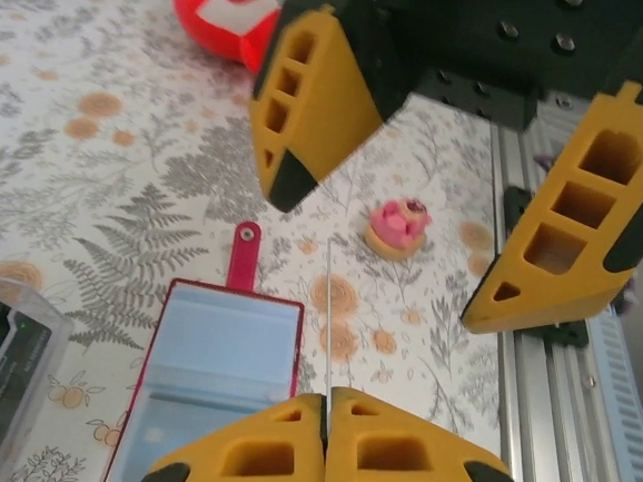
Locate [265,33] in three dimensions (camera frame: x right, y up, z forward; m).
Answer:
(-0.063, 0.231, 0.492)

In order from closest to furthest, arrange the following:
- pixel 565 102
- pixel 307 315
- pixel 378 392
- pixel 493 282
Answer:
pixel 493 282 < pixel 565 102 < pixel 378 392 < pixel 307 315

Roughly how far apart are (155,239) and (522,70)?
0.974ft

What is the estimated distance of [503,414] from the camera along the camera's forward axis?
335 mm

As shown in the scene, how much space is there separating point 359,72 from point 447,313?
0.273 metres

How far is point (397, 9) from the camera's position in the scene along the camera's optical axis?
15.4 cm

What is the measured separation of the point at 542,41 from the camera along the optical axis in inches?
4.90

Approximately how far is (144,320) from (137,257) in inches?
2.18

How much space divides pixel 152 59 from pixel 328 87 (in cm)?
44.1

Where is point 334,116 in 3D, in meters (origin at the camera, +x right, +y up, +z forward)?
(0.005, 0.044, 0.156)

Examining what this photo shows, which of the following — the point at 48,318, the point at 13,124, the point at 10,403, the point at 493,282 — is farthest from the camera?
the point at 13,124

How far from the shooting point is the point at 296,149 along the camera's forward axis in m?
0.148

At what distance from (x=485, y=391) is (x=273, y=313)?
0.178m

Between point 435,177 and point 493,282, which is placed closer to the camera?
point 493,282

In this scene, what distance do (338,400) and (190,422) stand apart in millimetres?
218

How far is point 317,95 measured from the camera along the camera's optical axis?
144 mm

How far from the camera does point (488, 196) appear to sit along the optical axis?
50.3 cm

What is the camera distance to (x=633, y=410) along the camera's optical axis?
36.6cm

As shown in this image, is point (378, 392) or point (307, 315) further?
point (307, 315)

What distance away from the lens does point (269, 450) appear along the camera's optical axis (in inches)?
2.77

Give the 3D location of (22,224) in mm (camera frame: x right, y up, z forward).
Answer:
(-231, 13, 333)

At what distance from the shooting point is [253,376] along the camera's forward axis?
0.296 metres

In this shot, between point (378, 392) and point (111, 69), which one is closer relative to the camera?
point (378, 392)
